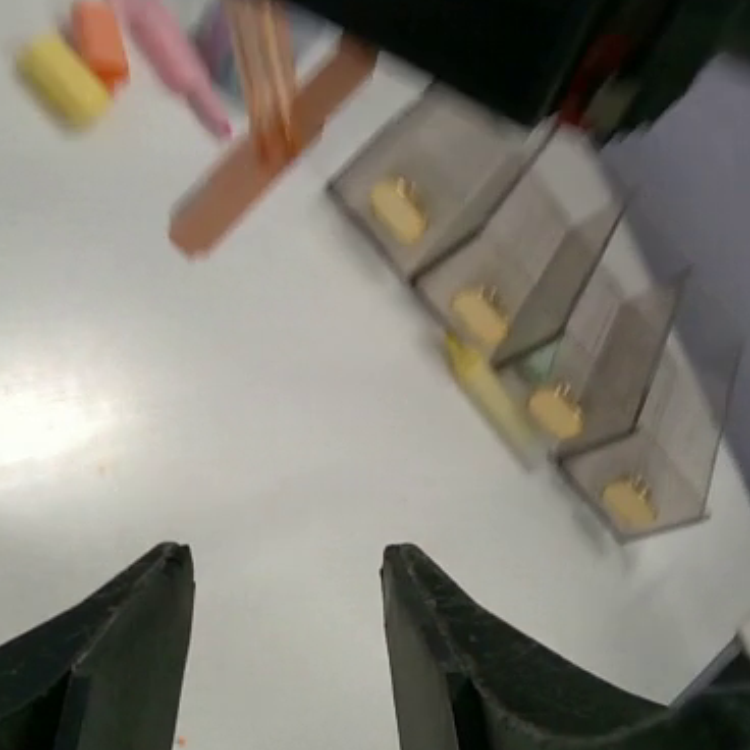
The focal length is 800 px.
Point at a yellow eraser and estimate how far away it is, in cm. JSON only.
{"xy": [49, 62], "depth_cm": 36.7}
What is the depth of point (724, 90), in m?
0.676
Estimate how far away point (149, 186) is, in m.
0.399
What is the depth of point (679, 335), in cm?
64.5
